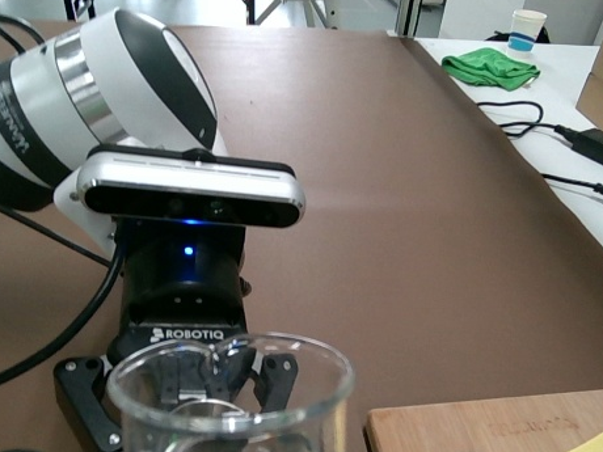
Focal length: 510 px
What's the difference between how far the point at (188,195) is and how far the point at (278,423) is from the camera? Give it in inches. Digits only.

5.0

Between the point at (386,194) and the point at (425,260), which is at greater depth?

point at (386,194)

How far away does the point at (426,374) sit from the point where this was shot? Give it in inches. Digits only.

16.4

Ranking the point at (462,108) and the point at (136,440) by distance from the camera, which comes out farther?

point at (462,108)

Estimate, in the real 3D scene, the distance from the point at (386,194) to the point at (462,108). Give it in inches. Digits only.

13.9

